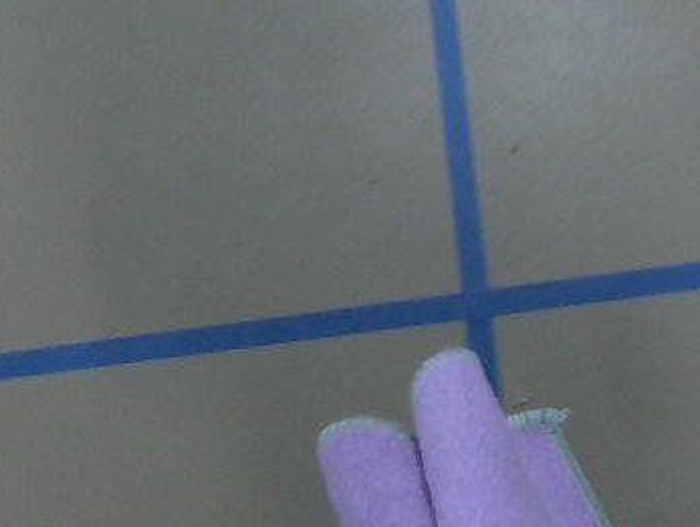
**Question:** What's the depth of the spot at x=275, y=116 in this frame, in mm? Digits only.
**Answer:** 367

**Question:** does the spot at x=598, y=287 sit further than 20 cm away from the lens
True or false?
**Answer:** True

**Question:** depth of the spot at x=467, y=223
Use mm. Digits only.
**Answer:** 348

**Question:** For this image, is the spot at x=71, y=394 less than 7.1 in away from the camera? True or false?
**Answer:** False

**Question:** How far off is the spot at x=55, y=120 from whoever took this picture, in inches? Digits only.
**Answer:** 14.9

